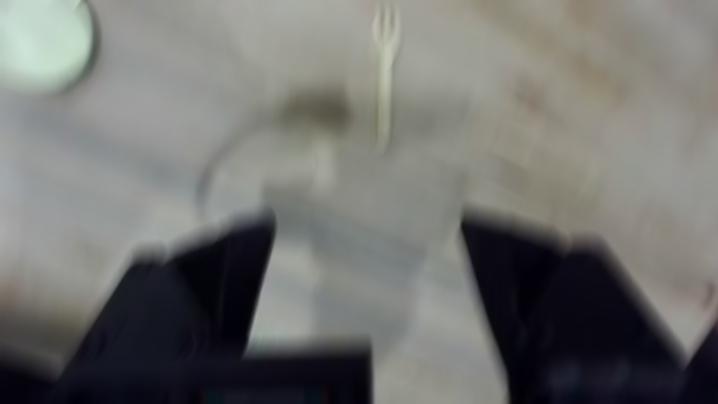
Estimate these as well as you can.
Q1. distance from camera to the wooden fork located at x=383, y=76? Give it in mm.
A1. 356

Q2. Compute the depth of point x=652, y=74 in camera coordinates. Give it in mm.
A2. 410

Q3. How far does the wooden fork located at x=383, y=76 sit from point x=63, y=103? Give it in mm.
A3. 255

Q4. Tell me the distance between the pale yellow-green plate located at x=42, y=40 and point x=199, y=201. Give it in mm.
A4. 162

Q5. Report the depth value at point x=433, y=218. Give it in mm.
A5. 399

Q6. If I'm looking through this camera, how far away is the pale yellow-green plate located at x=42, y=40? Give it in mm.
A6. 304

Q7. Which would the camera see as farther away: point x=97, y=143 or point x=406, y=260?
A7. point x=406, y=260

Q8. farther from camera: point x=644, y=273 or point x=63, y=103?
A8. point x=644, y=273

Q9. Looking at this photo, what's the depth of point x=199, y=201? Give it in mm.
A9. 354

